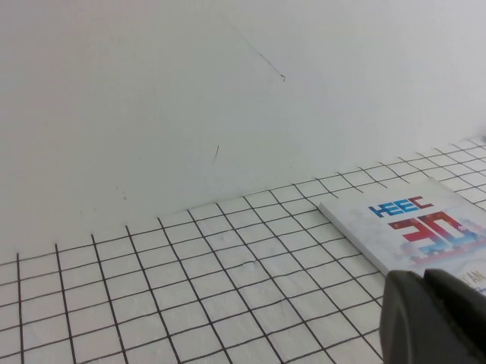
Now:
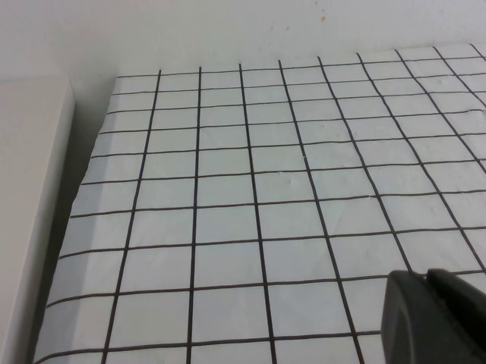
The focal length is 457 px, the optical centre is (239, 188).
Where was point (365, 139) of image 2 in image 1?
[169, 307]
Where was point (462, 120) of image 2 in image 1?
[239, 273]
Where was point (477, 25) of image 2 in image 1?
[244, 183]
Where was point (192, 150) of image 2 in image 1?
[16, 353]
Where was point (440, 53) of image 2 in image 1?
[221, 209]
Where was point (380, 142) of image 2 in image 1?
[180, 308]
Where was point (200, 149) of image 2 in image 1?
[25, 350]
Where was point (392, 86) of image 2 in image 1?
[187, 248]
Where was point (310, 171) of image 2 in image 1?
[125, 351]
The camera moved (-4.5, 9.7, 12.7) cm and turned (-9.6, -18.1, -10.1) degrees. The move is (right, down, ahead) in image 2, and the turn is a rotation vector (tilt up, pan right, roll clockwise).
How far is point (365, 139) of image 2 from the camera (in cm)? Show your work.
Match in image 1: (169, 307)
Lens distortion: small
Without the rotation = (169, 307) rotated by (9.6, 18.1, 10.1) degrees = (301, 226)
Shift in y = 226 − 139 = 87 px
Pixels from centre = 226 − 188 = 38 px
Depth = (focal length × move down − pixels from centre × move ahead) ÷ shift = (457 × 9.7 − 38 × 12.7) ÷ 87 = (4432.9 − 482.6) ÷ 87 = 3950.3 ÷ 87 = 45.4 cm
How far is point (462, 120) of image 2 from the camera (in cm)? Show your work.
Match in image 1: (239, 273)
Lens distortion: small
Without the rotation = (239, 273) rotated by (9.6, 18.1, 10.1) degrees = (378, 209)
Shift in y = 209 − 120 = 89 px
Pixels from centre = 209 − 188 = 21 px
Depth = (focal length × move down − pixels from centre × move ahead) ÷ shift = (457 × 9.7 − 21 × 12.7) ÷ 89 = (4432.9 − 266.7) ÷ 89 = 4166.2 ÷ 89 = 46.8 cm
